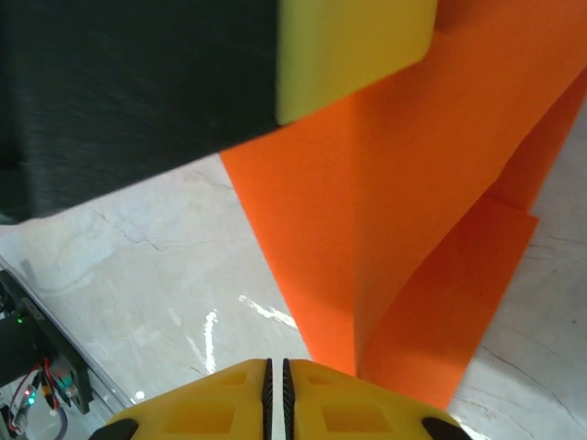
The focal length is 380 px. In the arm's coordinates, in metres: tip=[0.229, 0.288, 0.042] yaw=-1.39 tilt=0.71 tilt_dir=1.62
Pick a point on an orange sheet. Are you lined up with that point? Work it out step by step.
Orange sheet: at (387, 204)
Spot straight below the gripper: (329, 333)
Offset right in the image ≈ 0.015 m
Offset up in the image ≈ 0.042 m
Image right, in the arm's axes = (cos(yaw), sin(yaw)) = (cos(-1.39), sin(-1.39)) = (0.180, -0.984)
Image up, in the arm's axes = (-sin(yaw), cos(yaw)) = (0.984, 0.180)
Move = offset right × image right + offset up × image up = 0.015 × (0.180, -0.984) + 0.042 × (0.984, 0.180) = (0.044, -0.007) m
Target = tip + move = (0.229, 0.288) + (0.044, -0.007) = (0.273, 0.281) m
Length of the move = √(0.044² + (-0.007)²) = 0.045 m
Lined up (within 0.02 m)? 0.045 ≥ 0.02, so no
